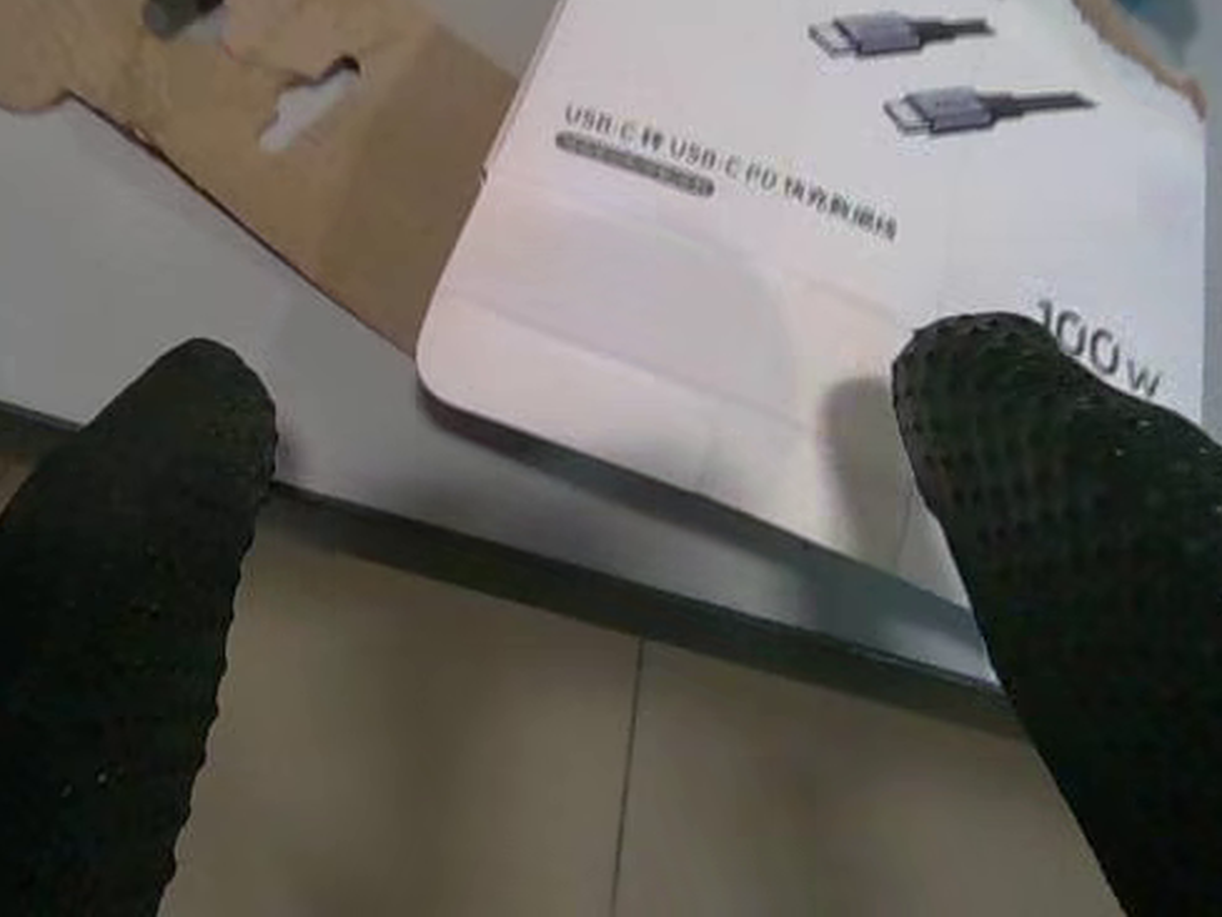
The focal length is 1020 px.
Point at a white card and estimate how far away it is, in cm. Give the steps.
Position in the image: (822, 216)
Edge pixels: (526, 73), (1204, 328)
Span in pixels = √((1204 - 526)² + (328 - 73)²) = 724 px
Physical span ≈ 10.1 cm
Distance = focal length × physical span / span in pixels = 1020 × 10.1 / 724 = 14.2 cm
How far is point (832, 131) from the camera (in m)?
0.14
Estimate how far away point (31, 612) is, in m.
0.06
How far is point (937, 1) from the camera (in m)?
0.16
